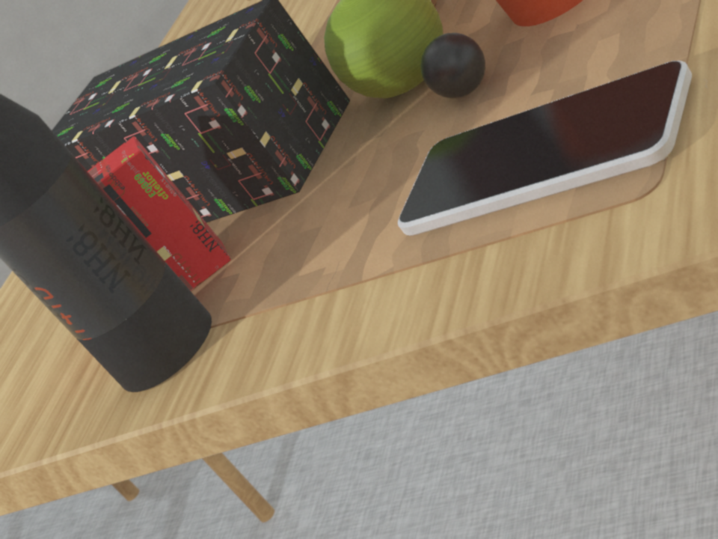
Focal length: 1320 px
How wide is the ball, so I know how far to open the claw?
approx. 34 mm
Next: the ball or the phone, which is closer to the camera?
the phone
